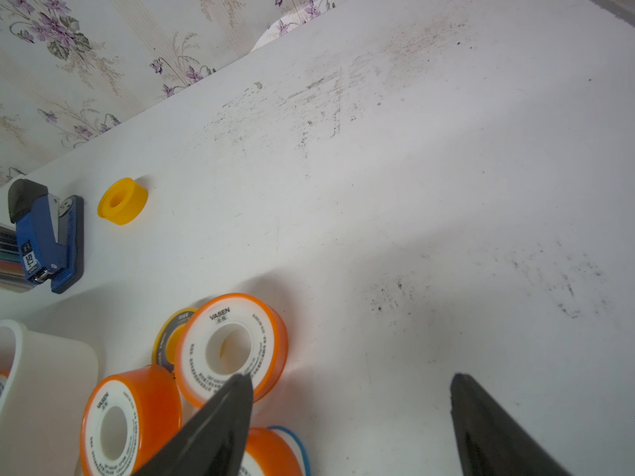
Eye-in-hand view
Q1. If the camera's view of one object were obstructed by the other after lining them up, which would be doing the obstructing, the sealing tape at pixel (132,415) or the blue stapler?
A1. the sealing tape

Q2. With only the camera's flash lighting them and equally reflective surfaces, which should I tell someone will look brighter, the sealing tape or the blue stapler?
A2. the sealing tape

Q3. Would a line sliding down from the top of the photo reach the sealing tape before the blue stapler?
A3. no

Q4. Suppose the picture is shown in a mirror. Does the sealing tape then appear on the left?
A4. no

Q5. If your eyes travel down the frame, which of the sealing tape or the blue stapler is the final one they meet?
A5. the sealing tape

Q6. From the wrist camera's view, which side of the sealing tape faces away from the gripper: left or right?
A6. left

